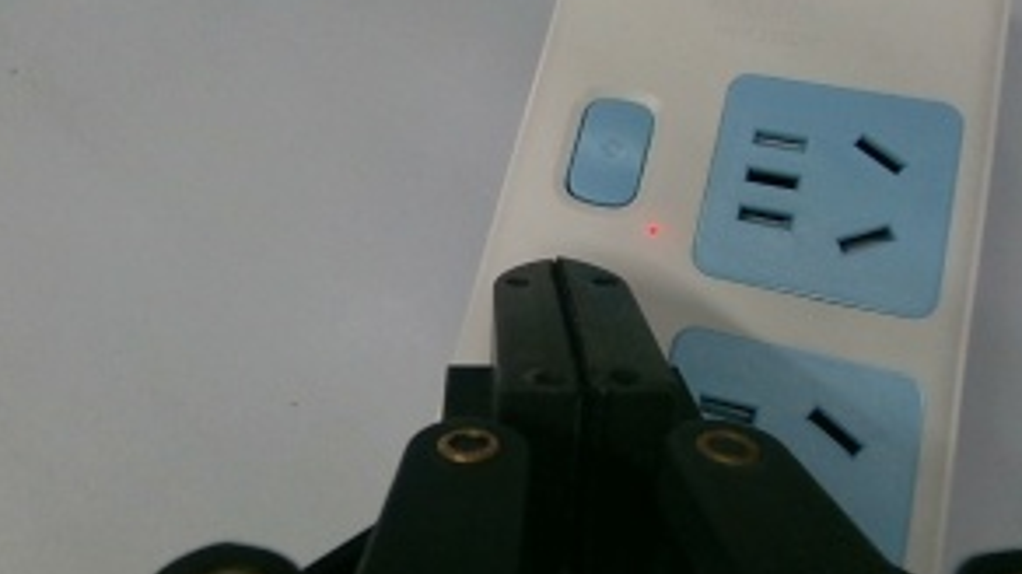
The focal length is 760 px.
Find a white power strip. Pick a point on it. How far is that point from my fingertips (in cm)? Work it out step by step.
Where the fingertips would meet: at (535, 310), depth ≈ 11.2 cm
White power strip: at (750, 159), depth ≈ 11.5 cm
Ahead = object depth - fingertip depth = 11.5 - 11.2 = 0.3 cm
Right of the fingertips ≈ 3.3 cm
Down from the fingertips ≈ -2.3 cm
Distance = √(ahead² + right² + down²) = √(0.3² + 3.3² + (-2.3)²) = 4.0 cm
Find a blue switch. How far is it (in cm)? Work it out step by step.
Pixel: (617, 124)
Edge pixels: (597, 204), (622, 102)
Size in the image = √((622 - 597)² + (204 - 102)²) = 105 px
Real size ≈ 1.7 cm
Distance from the camera = focal length · real size / size in the image = 760 · 1.7 / 105 = 12.3 cm
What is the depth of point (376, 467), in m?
0.141
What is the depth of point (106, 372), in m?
0.157
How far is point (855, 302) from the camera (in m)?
0.106
